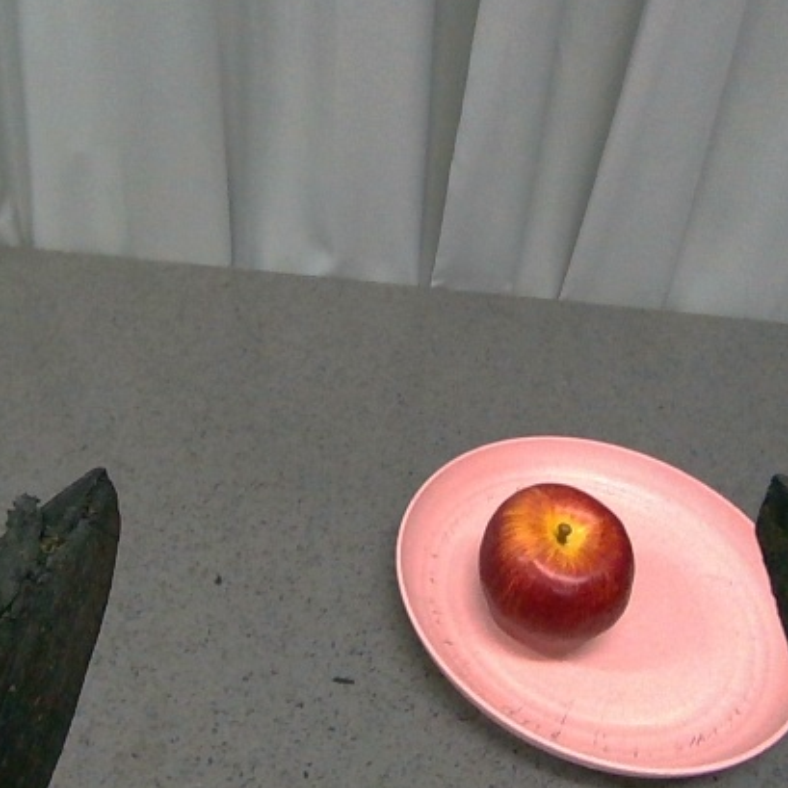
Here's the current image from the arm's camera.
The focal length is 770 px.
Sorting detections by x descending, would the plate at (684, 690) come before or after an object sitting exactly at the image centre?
Before

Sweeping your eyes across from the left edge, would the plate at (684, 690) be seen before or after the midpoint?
After

